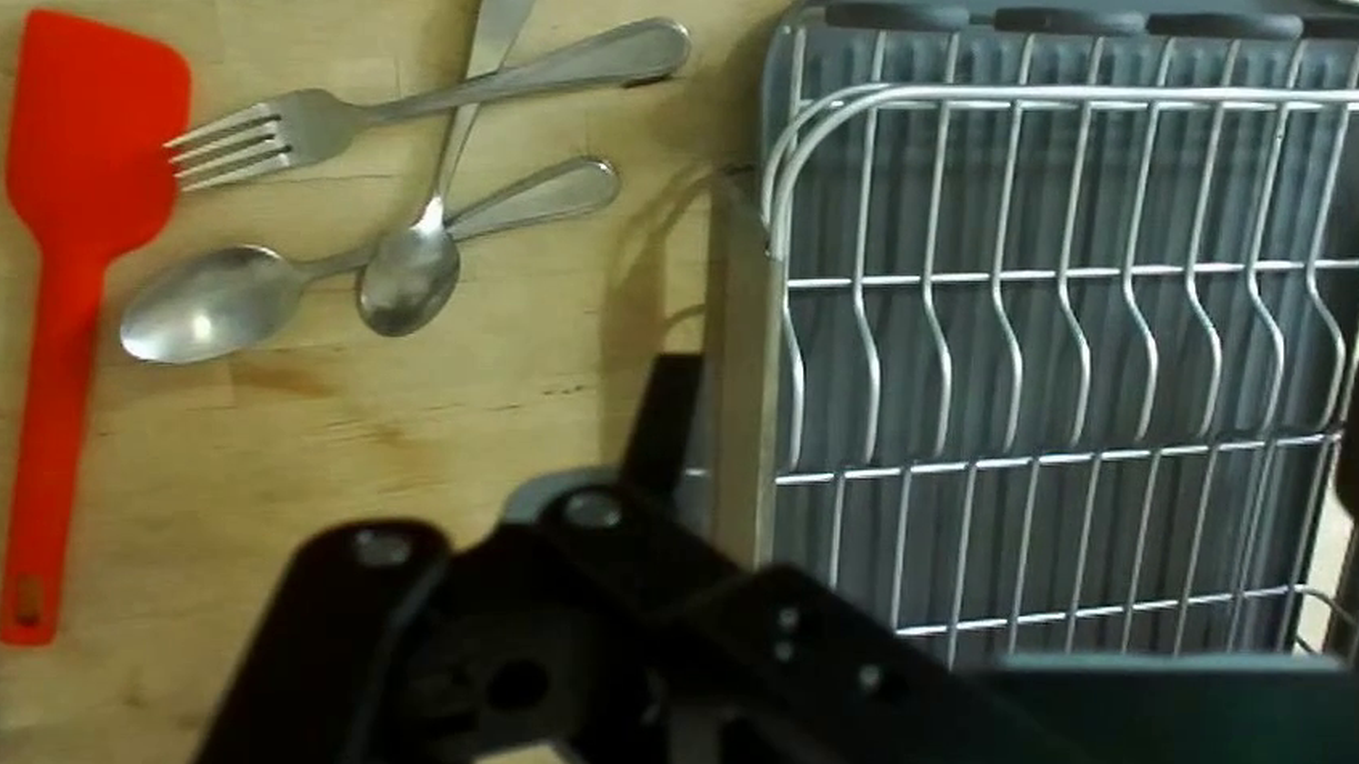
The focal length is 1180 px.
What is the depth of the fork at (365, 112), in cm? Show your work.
Physical size ≈ 20.0 cm
Edge pixels: (173, 159), (686, 35)
Size in pixels = √((686 - 173)² + (159 - 35)²) = 528 px
Depth = focal length × physical size / size in pixels = 1180 × 20.0 / 528 = 44.7 cm
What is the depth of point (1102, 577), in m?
0.568
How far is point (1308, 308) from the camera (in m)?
0.531
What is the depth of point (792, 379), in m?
0.478
